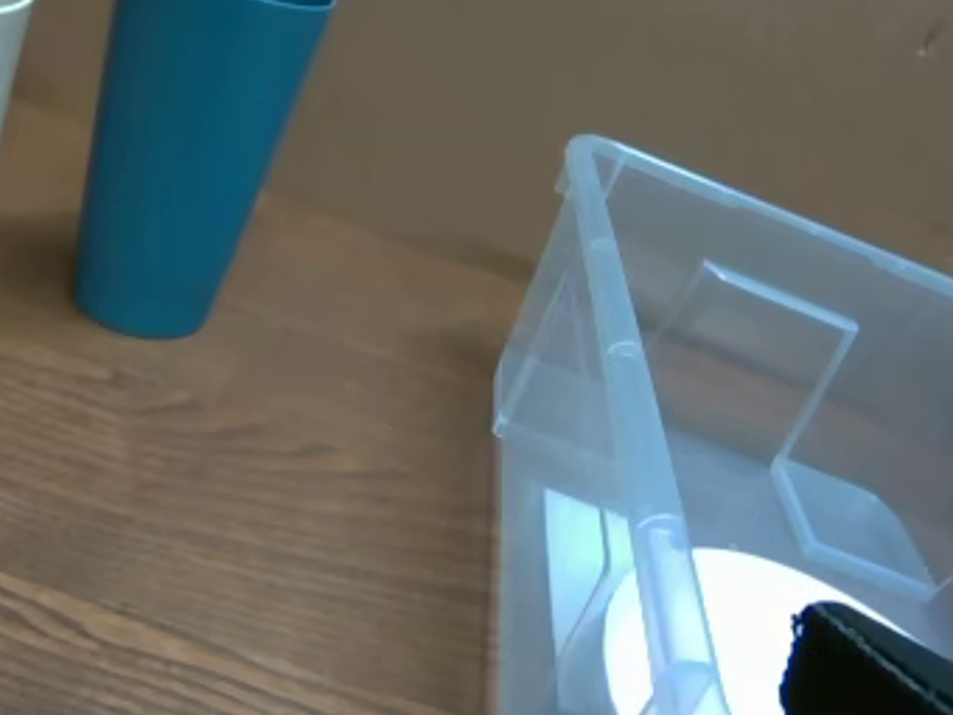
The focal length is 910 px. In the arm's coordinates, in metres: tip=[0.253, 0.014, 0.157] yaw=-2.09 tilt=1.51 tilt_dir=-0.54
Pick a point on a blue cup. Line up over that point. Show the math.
Blue cup: pixel (217, 29)
Where the gripper would land: below the image
Error right in the image ≈ -0.047 m
Error up in the image ≈ 0.281 m
Image right, in the arm's axes = (cos(yaw), sin(yaw)) = (cos(-2.09), sin(-2.09)) = (-0.496, -0.868)
Image up, in the arm's axes = (-sin(yaw), cos(yaw)) = (0.868, -0.496)
Move = error right × image right + error up × image up = -0.047 × (-0.496, -0.868) + 0.281 × (0.868, -0.496) = (0.267, -0.099) m
New position = tip + move = (0.253, 0.014) + (0.267, -0.099) = (0.520, -0.085) m
Length of the move = √(0.267² + (-0.099)²) = 0.285 m
Lined up before moving (within 0.02 m)? 0.285 ≥ 0.02, so no
